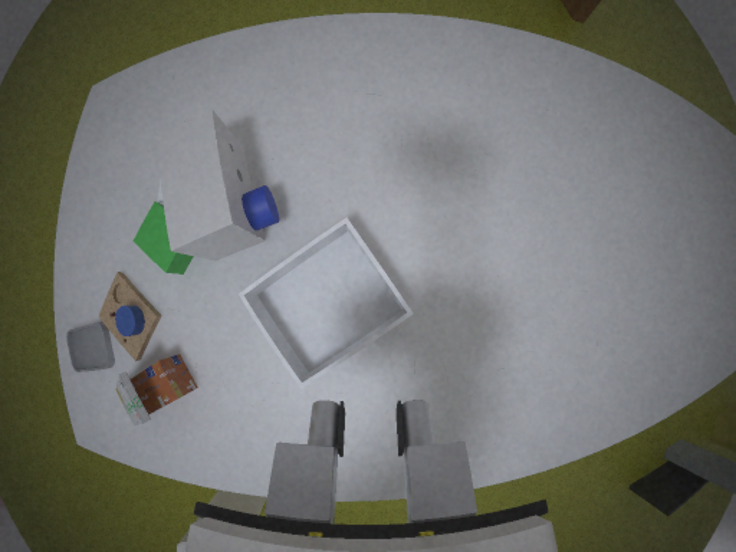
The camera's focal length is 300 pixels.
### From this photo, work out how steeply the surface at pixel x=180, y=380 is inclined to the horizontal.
Roughly 90°.

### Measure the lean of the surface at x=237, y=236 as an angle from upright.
Roughly 0°.

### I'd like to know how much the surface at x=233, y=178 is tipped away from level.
Roughly 89°.

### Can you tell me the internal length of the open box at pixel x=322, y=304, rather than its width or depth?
Roughly 11 cm.

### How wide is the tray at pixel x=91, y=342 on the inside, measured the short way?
Roughly 6 cm.

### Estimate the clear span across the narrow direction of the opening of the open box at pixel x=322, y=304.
Roughly 9 cm.

